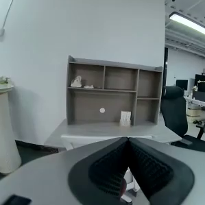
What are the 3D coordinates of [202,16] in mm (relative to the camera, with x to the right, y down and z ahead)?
(2261, -2027, 1188)

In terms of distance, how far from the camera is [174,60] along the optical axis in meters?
3.34

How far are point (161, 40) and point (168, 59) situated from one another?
10.864 ft

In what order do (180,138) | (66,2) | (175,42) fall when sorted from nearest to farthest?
(180,138), (66,2), (175,42)

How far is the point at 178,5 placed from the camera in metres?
1.19

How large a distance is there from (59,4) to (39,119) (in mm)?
1234

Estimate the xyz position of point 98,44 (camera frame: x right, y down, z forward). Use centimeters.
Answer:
(-6.1, -55.4, 92.5)

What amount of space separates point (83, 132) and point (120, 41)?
90.6 cm

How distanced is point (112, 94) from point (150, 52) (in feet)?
2.02

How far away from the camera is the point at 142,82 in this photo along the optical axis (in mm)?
1006

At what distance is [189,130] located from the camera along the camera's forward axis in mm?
2082

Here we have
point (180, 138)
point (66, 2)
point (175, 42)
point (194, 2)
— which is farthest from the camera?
point (175, 42)

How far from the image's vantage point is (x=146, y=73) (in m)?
0.98

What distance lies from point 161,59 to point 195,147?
1.10 m

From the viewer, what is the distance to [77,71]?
38.55 inches

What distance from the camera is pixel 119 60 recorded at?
3.151 feet

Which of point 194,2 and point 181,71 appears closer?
point 194,2

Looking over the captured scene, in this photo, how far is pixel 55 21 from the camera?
0.87 m

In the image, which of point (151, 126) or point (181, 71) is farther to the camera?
point (181, 71)

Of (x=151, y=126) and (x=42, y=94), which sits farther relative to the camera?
(x=42, y=94)

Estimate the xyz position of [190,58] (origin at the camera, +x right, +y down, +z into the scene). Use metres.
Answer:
(3.908, -1.915, 3.258)

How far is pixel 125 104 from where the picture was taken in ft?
3.46

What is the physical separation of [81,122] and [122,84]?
0.55m
